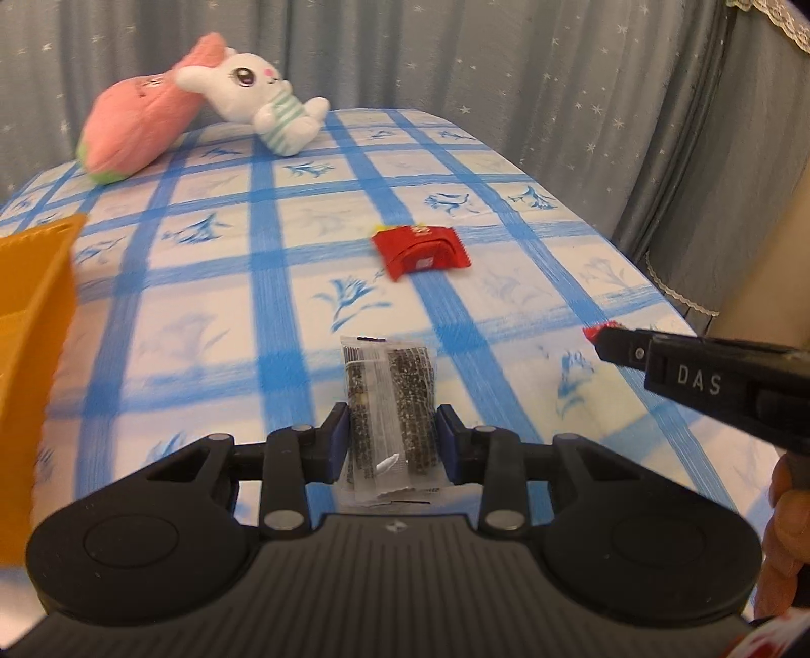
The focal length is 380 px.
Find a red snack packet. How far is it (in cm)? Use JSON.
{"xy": [406, 247], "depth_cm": 27.1}
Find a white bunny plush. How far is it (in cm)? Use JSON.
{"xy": [246, 90], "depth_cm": 33.8}
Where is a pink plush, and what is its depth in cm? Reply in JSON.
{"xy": [136, 119], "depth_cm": 31.7}
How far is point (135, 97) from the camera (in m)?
0.32
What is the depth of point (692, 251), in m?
0.88
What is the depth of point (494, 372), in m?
0.22
